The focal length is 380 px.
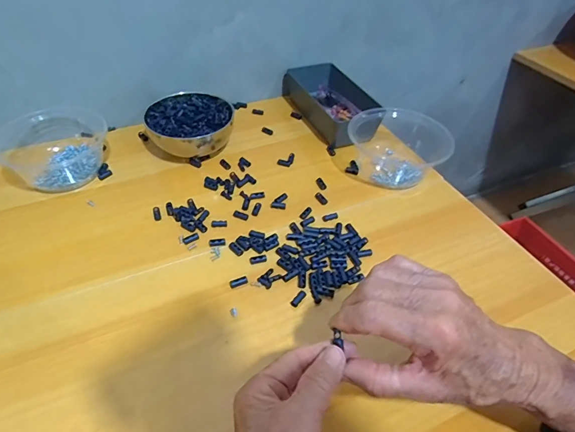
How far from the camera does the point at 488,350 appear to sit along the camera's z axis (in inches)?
9.73

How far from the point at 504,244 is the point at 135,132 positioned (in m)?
0.54

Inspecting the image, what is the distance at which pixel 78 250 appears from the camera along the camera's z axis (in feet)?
1.40

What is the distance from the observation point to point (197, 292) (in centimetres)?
39.1

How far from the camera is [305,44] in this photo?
2.118ft

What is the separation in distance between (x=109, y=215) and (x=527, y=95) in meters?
1.11

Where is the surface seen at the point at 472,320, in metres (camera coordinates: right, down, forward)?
(0.120, 0.068, 0.251)

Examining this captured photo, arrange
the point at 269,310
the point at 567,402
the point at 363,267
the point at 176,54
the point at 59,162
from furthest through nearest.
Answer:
the point at 176,54 → the point at 59,162 → the point at 363,267 → the point at 269,310 → the point at 567,402

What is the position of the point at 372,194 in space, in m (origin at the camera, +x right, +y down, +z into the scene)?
(0.113, -0.029, 0.512)

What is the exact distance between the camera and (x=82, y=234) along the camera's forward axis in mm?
441

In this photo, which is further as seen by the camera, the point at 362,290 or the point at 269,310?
the point at 269,310

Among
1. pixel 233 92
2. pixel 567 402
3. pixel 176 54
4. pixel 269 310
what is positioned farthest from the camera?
pixel 233 92

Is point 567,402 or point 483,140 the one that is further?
point 483,140

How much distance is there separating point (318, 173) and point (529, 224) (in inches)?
25.17

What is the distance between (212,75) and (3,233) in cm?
36.6

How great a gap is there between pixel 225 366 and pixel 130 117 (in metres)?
0.43

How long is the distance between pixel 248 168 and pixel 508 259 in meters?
0.35

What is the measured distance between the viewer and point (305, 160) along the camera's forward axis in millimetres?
557

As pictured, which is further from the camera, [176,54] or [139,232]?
[176,54]

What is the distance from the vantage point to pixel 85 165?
509 millimetres

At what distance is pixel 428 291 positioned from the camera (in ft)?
0.84

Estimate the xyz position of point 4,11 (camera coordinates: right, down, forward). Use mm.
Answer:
(-333, -239, 432)

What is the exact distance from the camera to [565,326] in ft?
1.30
